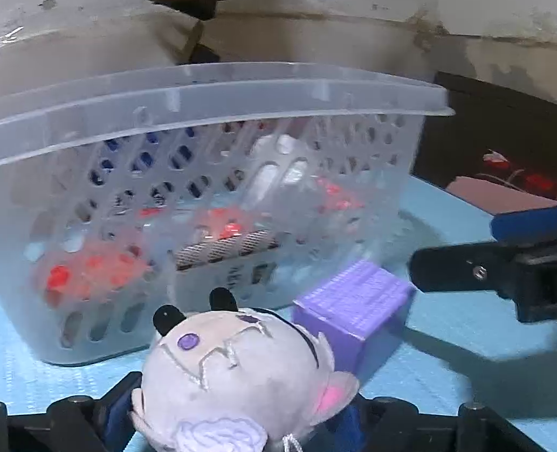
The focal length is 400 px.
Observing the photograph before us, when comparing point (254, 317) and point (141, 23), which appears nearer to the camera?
point (254, 317)

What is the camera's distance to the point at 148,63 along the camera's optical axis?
87.6 centimetres

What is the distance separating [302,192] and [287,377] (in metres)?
0.104

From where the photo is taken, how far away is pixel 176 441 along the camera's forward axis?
3.93 inches

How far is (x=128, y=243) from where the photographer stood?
16.2cm

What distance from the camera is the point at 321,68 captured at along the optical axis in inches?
12.81

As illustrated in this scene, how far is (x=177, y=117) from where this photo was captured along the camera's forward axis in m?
0.136

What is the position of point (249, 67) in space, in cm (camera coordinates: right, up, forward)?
(-2.2, 14.0, 33.2)

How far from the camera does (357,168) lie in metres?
0.207

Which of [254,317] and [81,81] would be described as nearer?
[254,317]

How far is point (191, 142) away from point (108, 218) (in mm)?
45

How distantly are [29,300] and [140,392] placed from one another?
79mm

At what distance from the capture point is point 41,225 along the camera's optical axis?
0.451 feet

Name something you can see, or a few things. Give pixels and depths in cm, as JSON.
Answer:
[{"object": "grey plush toy", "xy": [232, 391], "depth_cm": 10.8}]

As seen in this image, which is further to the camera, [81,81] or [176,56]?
[176,56]

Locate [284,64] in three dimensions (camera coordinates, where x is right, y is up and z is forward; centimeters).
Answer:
(0.9, 14.6, 34.0)

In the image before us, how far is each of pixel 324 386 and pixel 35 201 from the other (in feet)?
0.406

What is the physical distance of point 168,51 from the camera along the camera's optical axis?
0.890 meters
